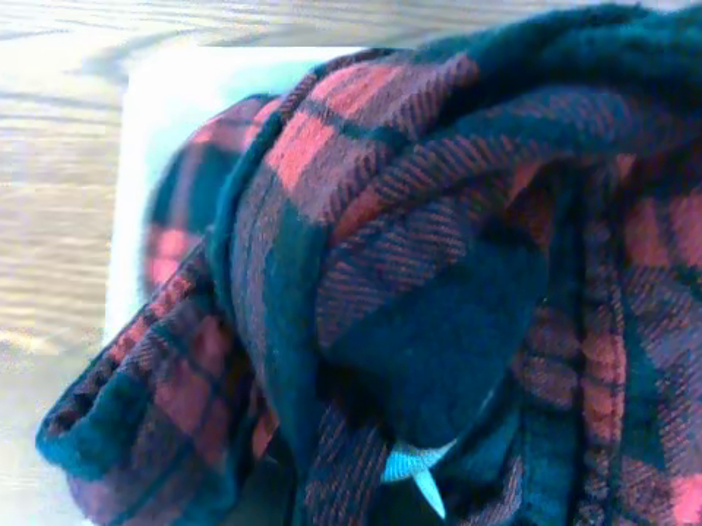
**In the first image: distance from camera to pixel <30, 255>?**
Its depth is about 14.8 inches.

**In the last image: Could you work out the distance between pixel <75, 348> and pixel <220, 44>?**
It's about 11.2 inches.

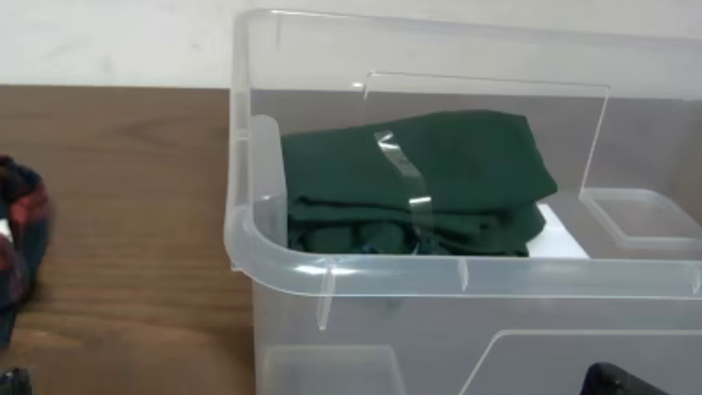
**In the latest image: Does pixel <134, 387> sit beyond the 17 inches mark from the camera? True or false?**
false

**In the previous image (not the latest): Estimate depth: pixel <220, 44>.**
Around 16.2 inches.

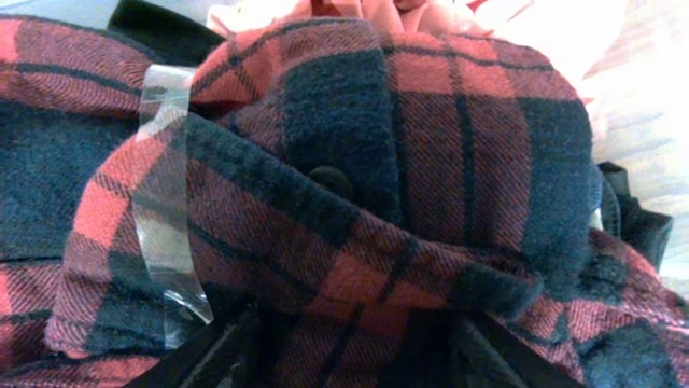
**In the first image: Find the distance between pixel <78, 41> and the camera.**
Its depth is about 16.1 inches.

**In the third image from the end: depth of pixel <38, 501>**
About 13.5 inches.

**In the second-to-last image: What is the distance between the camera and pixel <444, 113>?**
The depth is 16.6 inches.

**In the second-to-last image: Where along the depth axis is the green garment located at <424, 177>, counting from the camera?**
Depth: 14.6 inches.

